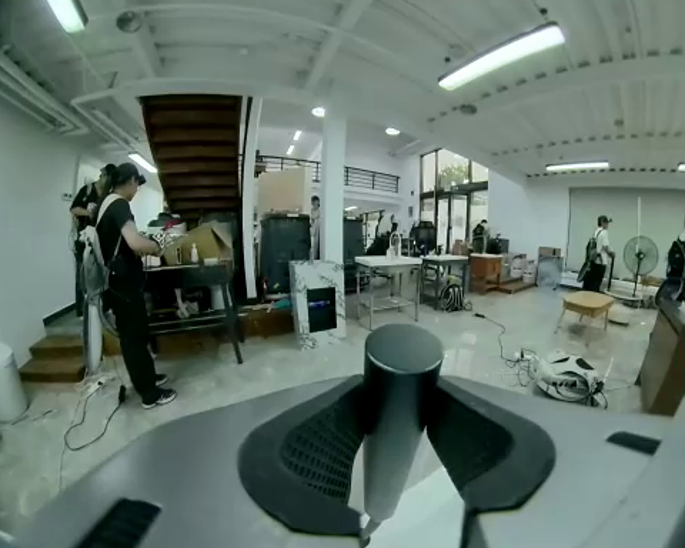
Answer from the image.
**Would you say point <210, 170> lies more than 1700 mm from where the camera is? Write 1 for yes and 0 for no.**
1

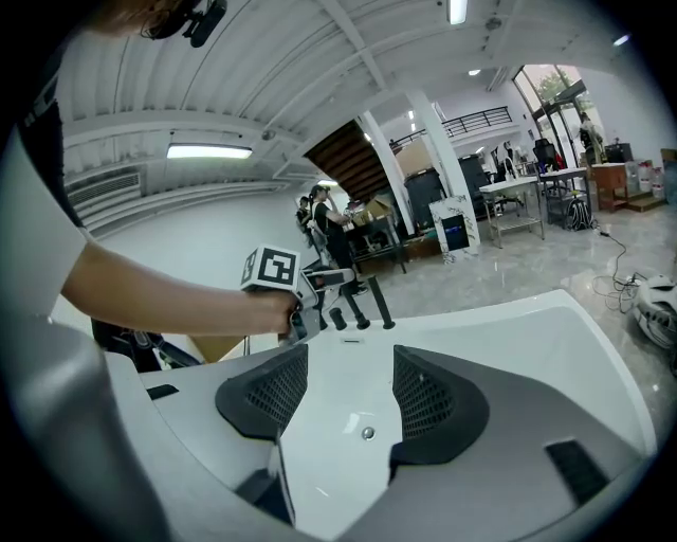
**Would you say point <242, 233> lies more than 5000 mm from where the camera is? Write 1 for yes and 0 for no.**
0

